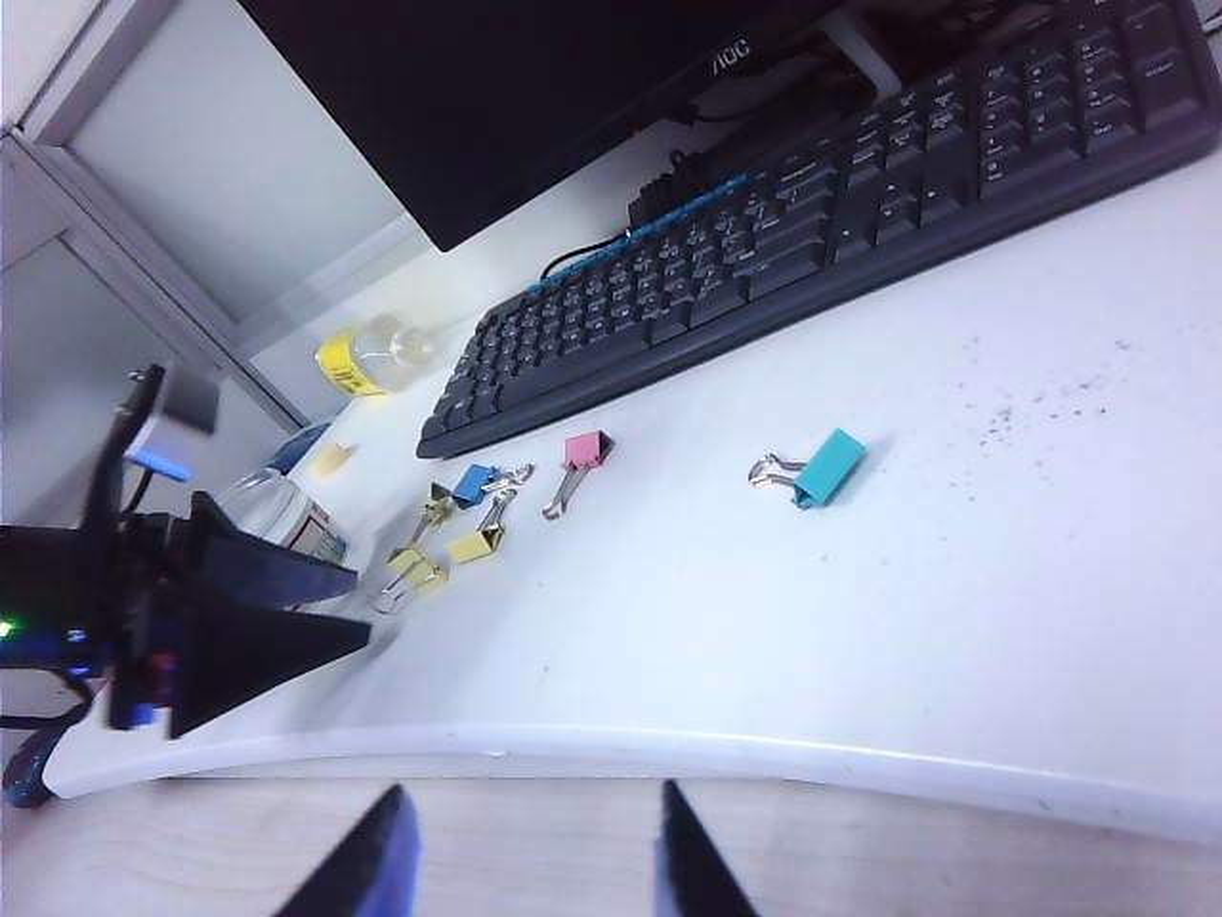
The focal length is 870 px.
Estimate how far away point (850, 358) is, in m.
0.348
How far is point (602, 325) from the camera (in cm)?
47.9
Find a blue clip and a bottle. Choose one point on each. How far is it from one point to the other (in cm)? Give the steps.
Blue clip: at (816, 482), depth ~ 28.3 cm
Bottle: at (371, 358), depth ~ 73.6 cm
Gap in the image plane ~ 29.0 cm
Depth gap = 73.6 - 28.3 = 45.3 cm
Total distance = sqrt(gap in the image plane**2 + depth gap**2) = sqrt(29.0**2 + 45.3**2) = 53.8 cm
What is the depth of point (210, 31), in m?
0.719
